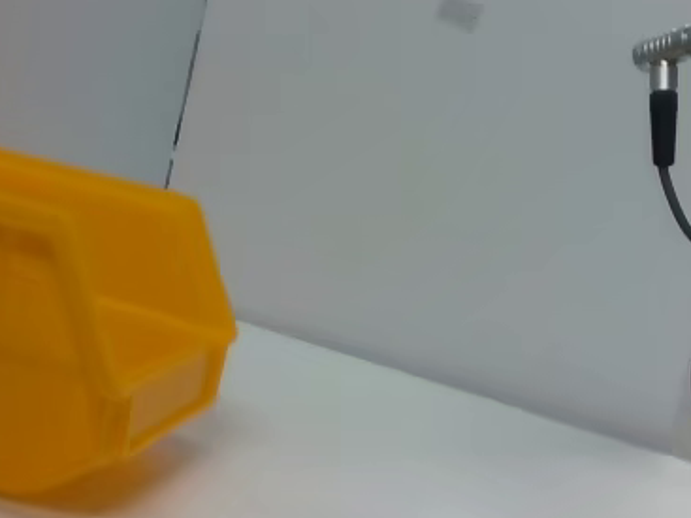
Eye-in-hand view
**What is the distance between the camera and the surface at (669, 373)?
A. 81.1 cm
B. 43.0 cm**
A

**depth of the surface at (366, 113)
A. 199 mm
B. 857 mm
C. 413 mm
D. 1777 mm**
B

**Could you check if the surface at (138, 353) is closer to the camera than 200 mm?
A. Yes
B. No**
B

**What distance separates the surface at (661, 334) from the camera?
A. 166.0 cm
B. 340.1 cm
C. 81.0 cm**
C

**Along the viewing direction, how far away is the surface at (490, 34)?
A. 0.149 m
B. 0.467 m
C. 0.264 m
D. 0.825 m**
D

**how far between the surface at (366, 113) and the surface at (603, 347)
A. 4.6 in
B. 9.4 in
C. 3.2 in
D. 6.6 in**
B

